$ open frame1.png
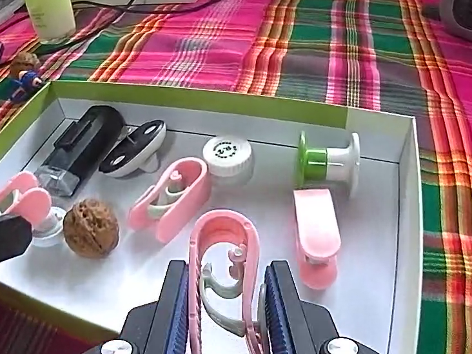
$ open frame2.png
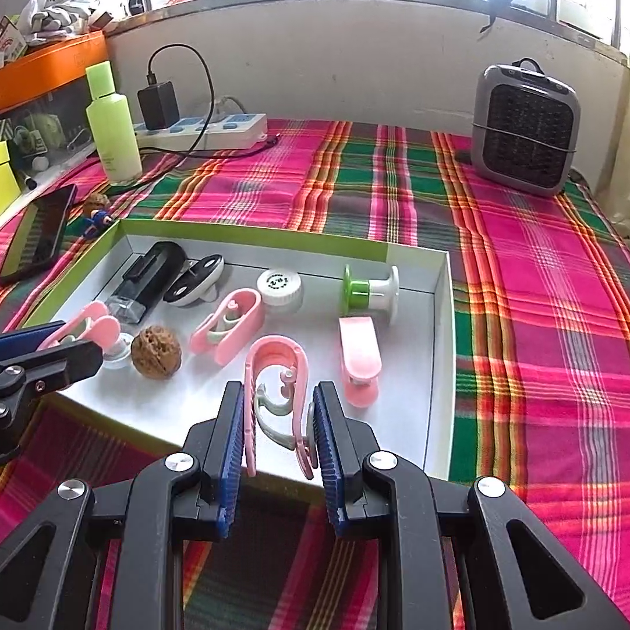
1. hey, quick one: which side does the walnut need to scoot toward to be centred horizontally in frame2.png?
Right
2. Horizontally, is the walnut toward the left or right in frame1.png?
Left
